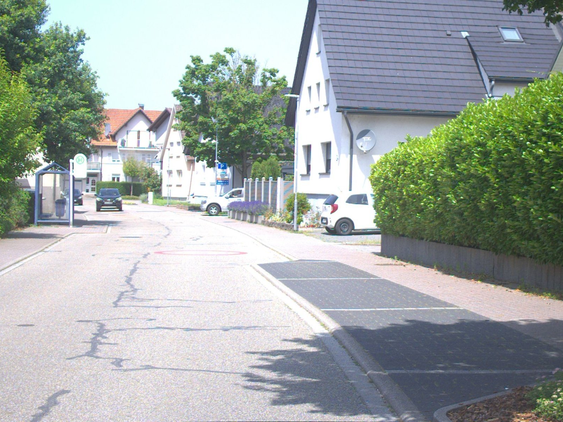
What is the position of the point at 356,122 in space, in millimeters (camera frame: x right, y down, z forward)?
(2747, -3211, 43795)

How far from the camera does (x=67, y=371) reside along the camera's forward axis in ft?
34.1

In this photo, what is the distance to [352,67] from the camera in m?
44.7

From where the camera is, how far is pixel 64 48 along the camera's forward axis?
168ft

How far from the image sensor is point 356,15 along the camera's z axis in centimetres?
4665

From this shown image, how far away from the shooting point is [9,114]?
1382 inches

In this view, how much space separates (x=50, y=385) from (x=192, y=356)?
208 cm

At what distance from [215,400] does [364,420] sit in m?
1.28

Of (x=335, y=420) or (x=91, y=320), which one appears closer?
(x=335, y=420)

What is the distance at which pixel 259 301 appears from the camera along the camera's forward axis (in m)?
17.4

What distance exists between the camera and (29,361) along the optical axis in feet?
36.2

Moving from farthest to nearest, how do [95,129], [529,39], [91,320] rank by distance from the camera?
1. [95,129]
2. [529,39]
3. [91,320]

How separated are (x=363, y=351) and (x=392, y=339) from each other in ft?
3.36

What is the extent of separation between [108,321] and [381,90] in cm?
3042

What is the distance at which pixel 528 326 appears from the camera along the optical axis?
13.9 meters

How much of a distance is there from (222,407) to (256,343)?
12.2 feet

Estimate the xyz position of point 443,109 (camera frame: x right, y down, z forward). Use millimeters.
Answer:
(5854, -3634, 43515)

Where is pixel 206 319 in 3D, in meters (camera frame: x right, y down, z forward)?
(-0.93, 1.33, 14.79)

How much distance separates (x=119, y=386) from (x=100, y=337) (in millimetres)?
3400

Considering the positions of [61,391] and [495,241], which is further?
[495,241]

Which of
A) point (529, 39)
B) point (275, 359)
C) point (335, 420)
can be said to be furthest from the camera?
point (529, 39)

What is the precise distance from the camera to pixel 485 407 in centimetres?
831

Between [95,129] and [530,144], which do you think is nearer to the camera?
[530,144]
